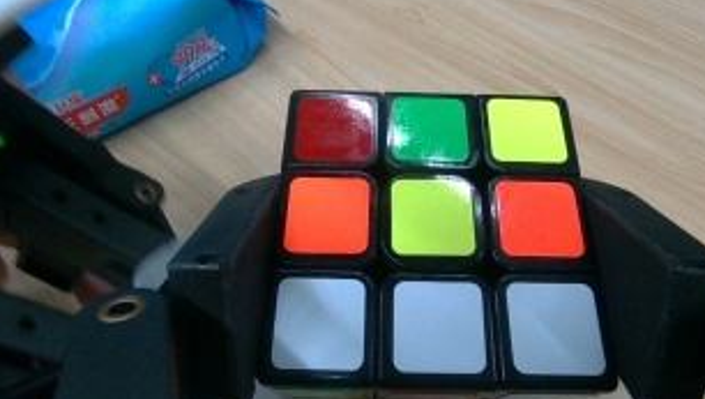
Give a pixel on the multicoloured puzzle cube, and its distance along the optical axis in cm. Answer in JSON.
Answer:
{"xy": [436, 250], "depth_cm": 7.7}

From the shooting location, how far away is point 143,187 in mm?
135

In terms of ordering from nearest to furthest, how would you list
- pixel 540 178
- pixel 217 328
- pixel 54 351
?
pixel 217 328 < pixel 540 178 < pixel 54 351

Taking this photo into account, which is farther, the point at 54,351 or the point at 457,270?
the point at 54,351

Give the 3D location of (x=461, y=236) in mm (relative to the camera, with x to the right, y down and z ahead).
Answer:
(17, 6, 78)

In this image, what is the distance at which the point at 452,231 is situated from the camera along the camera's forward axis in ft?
0.256

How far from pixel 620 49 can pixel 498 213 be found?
0.250 m

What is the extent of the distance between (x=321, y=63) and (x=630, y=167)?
0.552ft

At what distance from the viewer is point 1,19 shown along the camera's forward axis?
7.8 cm

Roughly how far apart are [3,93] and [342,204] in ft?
0.289

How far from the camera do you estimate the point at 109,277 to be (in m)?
0.130

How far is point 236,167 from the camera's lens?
24.3 centimetres

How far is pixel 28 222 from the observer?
0.120m

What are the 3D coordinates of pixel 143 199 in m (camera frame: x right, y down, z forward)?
(-0.055, 0.000, 0.135)

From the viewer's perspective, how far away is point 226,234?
67 mm

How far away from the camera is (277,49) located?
289mm

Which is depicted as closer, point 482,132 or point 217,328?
point 217,328
